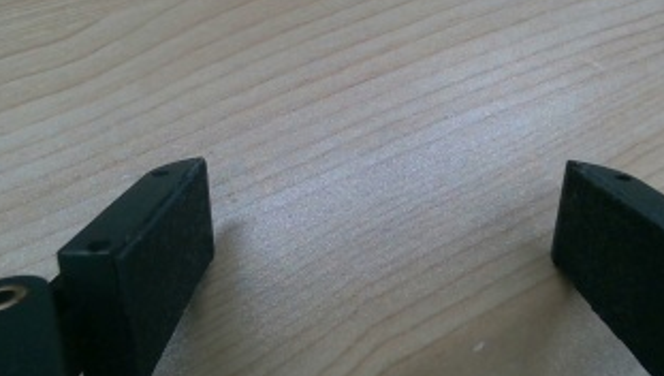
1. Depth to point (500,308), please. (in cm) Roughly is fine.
10
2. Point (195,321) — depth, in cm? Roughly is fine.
10
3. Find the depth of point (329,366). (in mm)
98
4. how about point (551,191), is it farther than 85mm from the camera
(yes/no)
yes
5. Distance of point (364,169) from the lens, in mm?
116
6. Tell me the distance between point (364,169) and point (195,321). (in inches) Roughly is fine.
2
